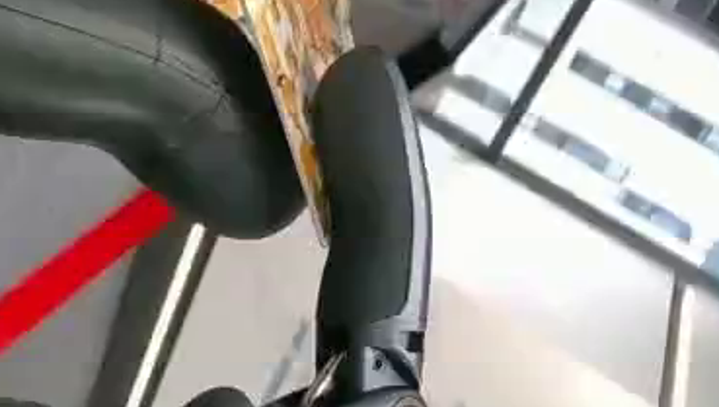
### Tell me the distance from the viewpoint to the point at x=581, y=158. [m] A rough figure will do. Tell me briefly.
About 4.0 m.

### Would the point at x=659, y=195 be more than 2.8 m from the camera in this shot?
Yes

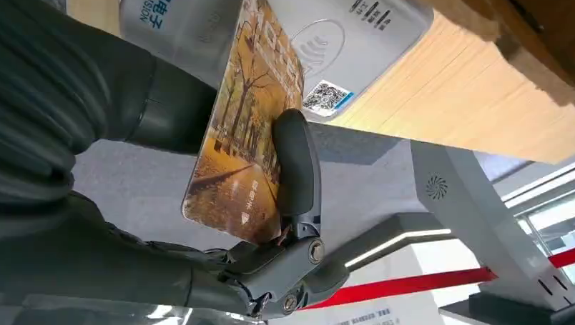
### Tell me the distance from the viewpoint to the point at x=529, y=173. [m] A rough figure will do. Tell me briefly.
About 2.6 m.

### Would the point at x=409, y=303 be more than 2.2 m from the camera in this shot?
Yes

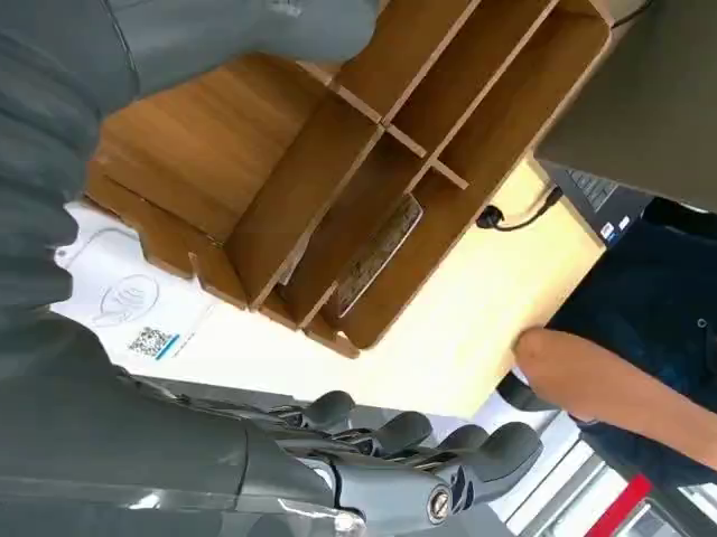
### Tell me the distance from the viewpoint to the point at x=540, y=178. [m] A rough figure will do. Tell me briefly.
About 0.5 m.

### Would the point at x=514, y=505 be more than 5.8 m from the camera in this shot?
No

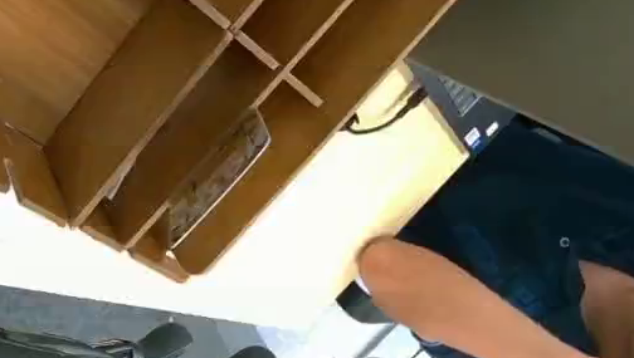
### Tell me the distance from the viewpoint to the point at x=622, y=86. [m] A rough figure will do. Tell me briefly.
About 0.3 m.

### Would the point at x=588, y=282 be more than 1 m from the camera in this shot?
No

